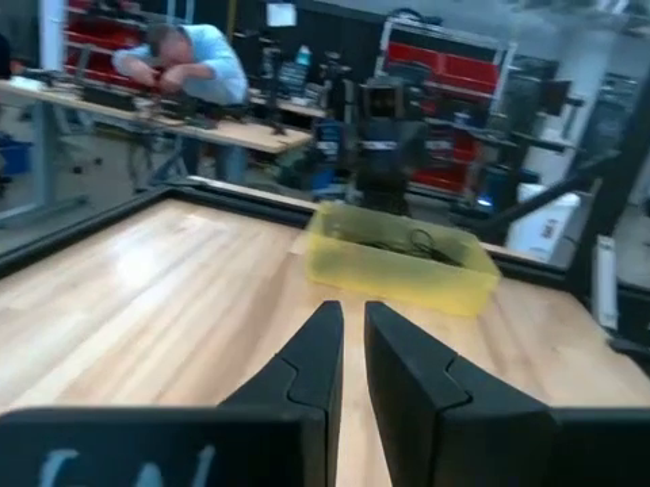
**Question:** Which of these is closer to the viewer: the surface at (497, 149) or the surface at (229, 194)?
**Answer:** surface at (229, 194)

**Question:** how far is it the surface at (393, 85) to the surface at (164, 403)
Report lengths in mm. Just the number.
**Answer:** 460

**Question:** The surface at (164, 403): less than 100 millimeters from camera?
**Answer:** No

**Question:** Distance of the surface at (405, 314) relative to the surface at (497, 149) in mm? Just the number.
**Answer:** 3907

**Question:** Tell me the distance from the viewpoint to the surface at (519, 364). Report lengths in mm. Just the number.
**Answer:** 494

